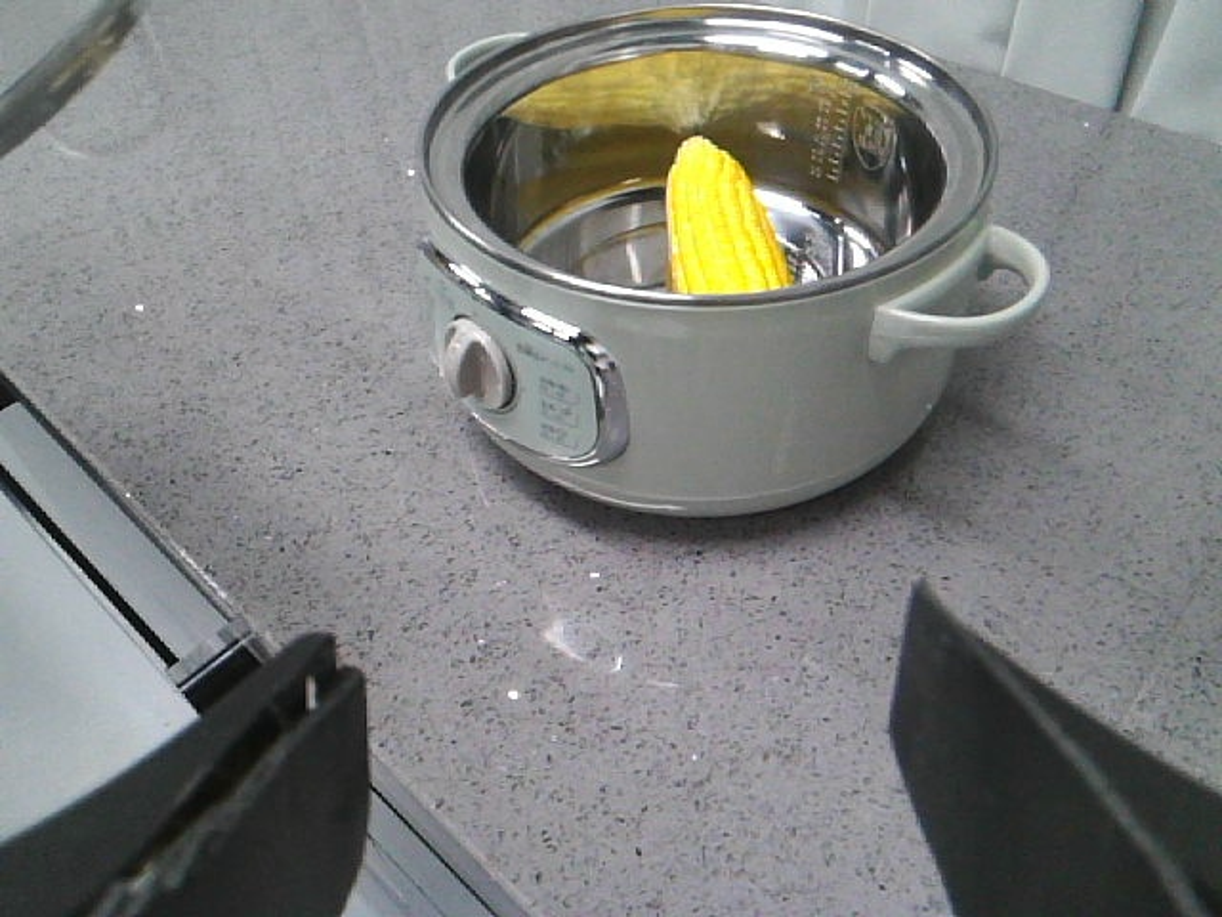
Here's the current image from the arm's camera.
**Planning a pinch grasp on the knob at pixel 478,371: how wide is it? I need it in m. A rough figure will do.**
0.04

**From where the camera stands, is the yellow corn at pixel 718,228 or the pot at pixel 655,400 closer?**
pot

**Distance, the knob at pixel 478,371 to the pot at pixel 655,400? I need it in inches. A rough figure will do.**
3

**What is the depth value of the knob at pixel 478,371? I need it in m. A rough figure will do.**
0.37

